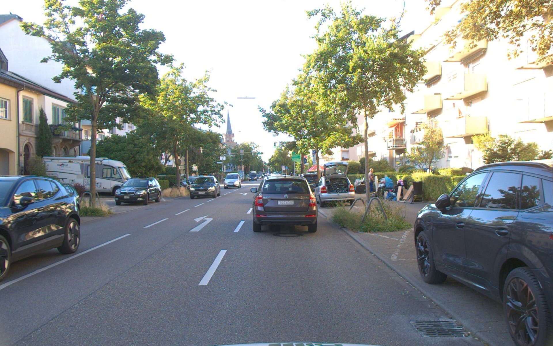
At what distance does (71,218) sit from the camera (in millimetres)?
9550

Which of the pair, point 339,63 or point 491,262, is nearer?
point 491,262

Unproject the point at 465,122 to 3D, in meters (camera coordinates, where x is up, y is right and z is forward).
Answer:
(3.03, 12.27, 30.92)

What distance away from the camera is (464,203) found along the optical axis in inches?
218

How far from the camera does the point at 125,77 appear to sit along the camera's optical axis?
1727 centimetres

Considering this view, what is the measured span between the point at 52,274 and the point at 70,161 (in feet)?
102

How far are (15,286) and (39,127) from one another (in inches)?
1347

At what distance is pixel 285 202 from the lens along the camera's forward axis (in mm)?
11472

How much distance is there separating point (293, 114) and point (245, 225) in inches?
577

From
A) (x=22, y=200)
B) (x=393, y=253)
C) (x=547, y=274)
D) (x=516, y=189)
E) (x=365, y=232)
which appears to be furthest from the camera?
(x=365, y=232)

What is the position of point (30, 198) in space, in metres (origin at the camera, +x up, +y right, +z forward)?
(-0.47, -4.39, 8.12)

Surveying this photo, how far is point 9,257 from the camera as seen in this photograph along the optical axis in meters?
7.08

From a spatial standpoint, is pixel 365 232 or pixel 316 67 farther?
pixel 316 67

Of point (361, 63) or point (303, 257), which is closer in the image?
point (303, 257)

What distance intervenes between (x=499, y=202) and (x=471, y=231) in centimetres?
45

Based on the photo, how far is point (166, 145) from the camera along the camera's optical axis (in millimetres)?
35303

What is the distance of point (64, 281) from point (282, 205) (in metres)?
5.71

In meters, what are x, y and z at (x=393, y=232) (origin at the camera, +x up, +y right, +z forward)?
(-1.54, 2.90, 12.03)

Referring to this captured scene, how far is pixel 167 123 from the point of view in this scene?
113 ft

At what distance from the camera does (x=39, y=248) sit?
7.96 metres

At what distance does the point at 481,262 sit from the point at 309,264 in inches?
142

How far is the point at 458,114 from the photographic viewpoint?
32482 millimetres

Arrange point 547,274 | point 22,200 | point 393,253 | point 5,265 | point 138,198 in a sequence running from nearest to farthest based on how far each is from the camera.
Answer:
point 547,274
point 5,265
point 22,200
point 393,253
point 138,198
